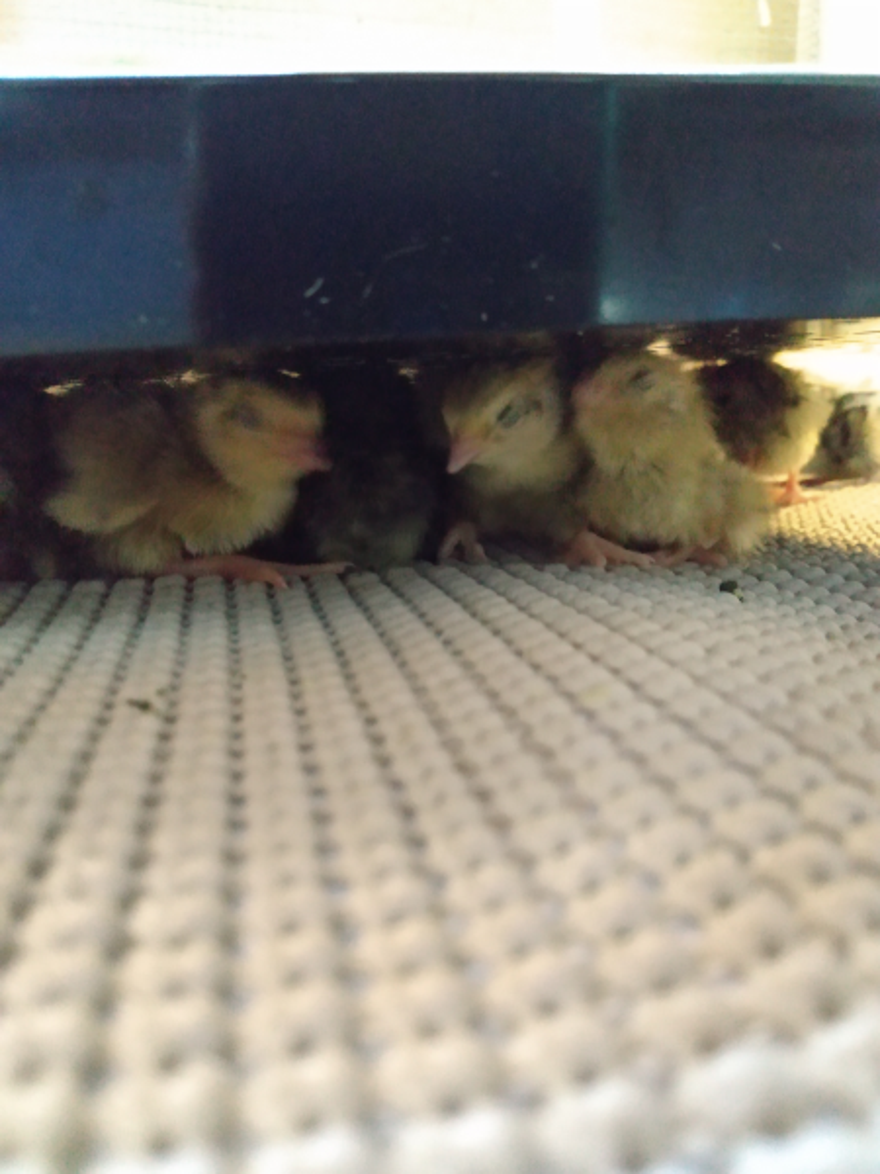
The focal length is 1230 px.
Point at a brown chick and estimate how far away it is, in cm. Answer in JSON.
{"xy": [184, 470], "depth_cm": 24.9}
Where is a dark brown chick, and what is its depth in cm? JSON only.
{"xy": [370, 472], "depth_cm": 25.5}
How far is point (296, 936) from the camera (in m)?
0.13
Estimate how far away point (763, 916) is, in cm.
12.5
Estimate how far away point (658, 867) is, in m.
0.13
